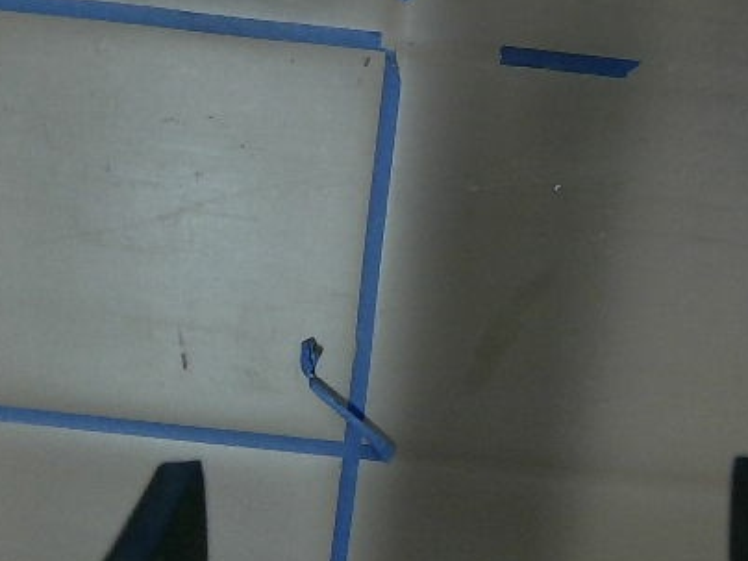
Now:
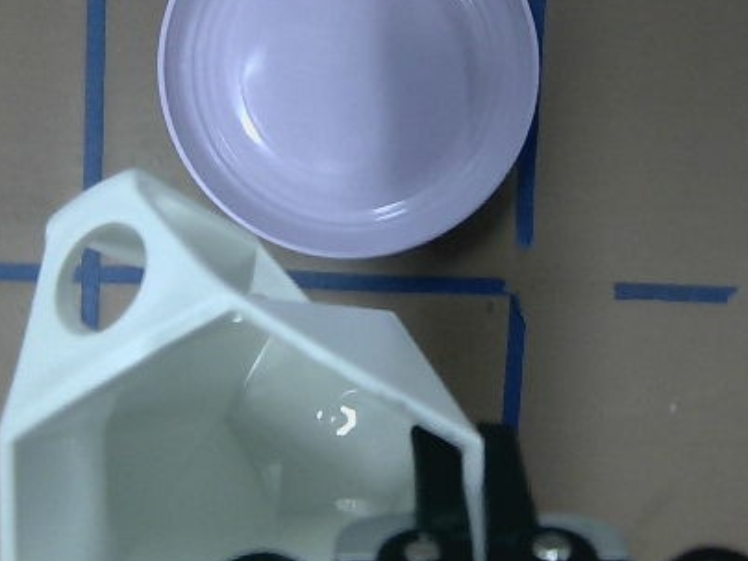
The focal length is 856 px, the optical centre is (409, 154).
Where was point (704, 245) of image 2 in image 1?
[604, 11]
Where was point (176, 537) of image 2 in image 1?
out of view
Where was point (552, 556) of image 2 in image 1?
on the gripper
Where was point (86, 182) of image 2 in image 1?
out of view
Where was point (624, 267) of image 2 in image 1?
[513, 29]
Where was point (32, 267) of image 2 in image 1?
out of view
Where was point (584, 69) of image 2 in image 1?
out of view
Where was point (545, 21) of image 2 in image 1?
out of view
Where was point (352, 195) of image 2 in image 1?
out of view
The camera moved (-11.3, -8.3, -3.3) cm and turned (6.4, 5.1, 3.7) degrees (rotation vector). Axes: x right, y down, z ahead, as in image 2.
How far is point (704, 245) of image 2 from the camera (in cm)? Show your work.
Match in image 1: (604, 11)
Lens distortion: small
Without the rotation = (604, 11) rotated by (-6.4, -5.1, -3.7) degrees = (517, 100)
Shift in x = 517 − 704 = -187 px
Pixels from centre = 517 − 409 = 108 px
Depth = (focal length × move right − pixels from centre × move ahead) / shift = (856 × (-11.3) − 108 × (-3.3)) / (-187) = (-9672.8 − (-356.4)) / (-187) = -9316.4 / (-187) = 49.8 cm
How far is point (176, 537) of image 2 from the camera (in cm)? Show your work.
Match in image 1: out of view, so can't triangulate
Estimated depth ≈ 19.0 cm
